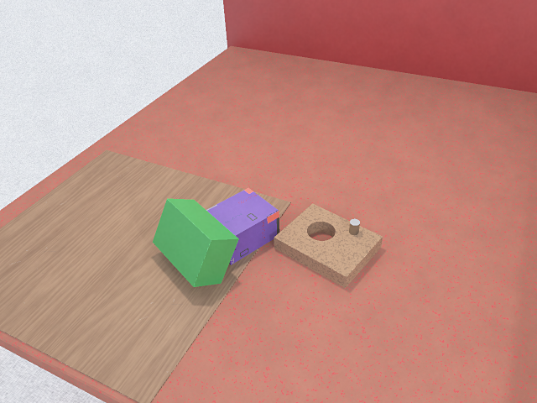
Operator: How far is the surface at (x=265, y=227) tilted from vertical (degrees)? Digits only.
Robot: 0
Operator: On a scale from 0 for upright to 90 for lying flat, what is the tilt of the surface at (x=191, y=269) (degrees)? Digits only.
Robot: 31
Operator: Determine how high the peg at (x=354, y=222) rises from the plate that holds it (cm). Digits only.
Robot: 1.9
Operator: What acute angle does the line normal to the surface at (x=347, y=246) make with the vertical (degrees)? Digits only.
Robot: 0
